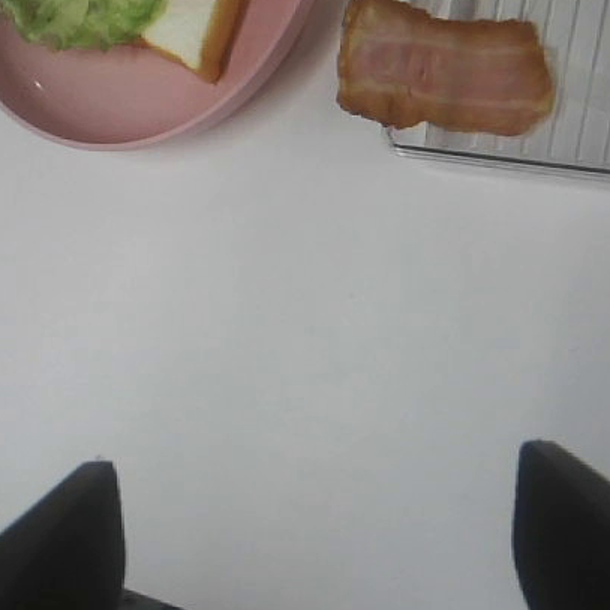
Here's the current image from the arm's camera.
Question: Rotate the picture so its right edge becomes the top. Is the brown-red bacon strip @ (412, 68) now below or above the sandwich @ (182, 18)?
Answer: Above

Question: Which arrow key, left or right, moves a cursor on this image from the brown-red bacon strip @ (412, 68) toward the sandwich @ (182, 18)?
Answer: Left

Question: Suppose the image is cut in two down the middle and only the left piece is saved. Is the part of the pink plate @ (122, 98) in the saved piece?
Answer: Yes

